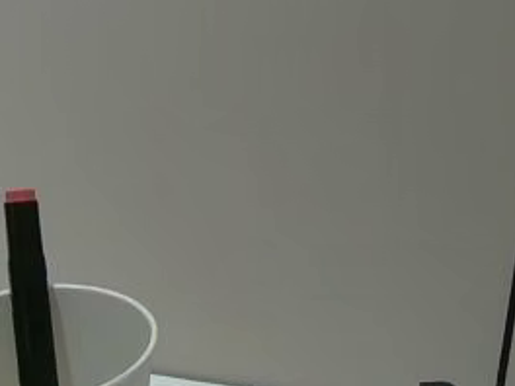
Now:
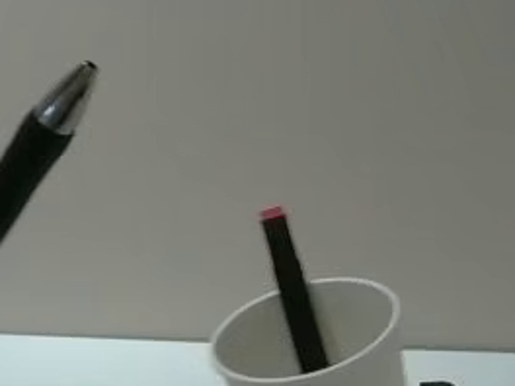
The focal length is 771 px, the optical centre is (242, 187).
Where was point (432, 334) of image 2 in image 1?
[165, 359]
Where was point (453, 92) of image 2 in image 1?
[244, 102]
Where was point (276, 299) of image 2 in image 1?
[5, 300]
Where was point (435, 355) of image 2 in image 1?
[171, 382]
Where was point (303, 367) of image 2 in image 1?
out of view
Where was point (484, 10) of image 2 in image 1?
[296, 22]
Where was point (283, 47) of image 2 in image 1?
[66, 9]
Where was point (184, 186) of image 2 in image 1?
out of view
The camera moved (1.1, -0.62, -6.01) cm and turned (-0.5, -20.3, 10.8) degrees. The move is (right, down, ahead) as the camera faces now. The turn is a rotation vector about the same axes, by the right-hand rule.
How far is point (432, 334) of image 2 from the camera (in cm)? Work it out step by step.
Match in image 1: (165, 359)
Lens distortion: small
Without the rotation = (165, 359) rotated by (0.5, 20.3, -10.8) degrees = (476, 343)
Parallax in x = 476 - 432 = 44 px
Pixels from centre = 476 - 242 = 234 px
Depth = (focal length * move right - pixels from centre * move ahead) / parallax = (771 * 1.1 - 234 * (-6.01)) / 44 = (848.1 - (-1406.34)) / 44 = 2254.44 / 44 = 51.2 cm
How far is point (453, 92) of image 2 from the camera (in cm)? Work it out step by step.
Match in image 1: (244, 102)
Lens distortion: small
Without the rotation = (244, 102) rotated by (0.5, 20.3, -10.8) degrees = (509, 64)
Parallax in x = 509 - 453 = 56 px
Pixels from centre = 509 - 242 = 267 px
Depth = (focal length * move right - pixels from centre * move ahead) / parallax = (771 * 1.1 - 267 * (-6.01)) / 56 = (848.1 - (-1604.67)) / 56 = 2452.77 / 56 = 43.8 cm
